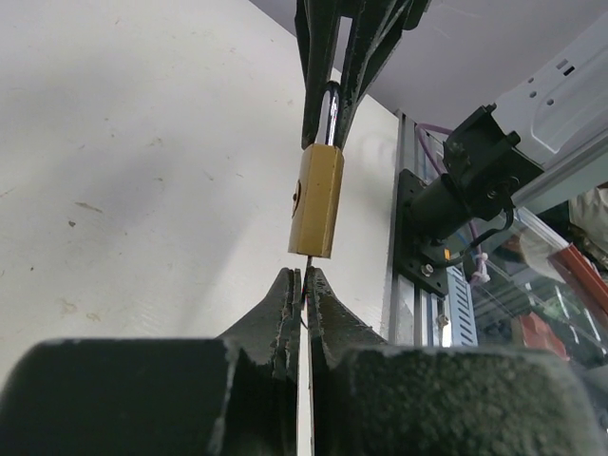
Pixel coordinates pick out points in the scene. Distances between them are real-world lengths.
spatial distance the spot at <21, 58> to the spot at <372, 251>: 32.8 cm
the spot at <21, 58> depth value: 26.8 cm
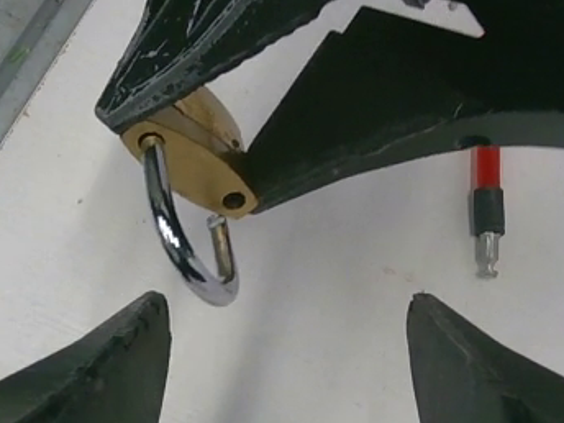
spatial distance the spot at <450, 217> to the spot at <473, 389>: 25.6 cm
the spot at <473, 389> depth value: 9.8 cm
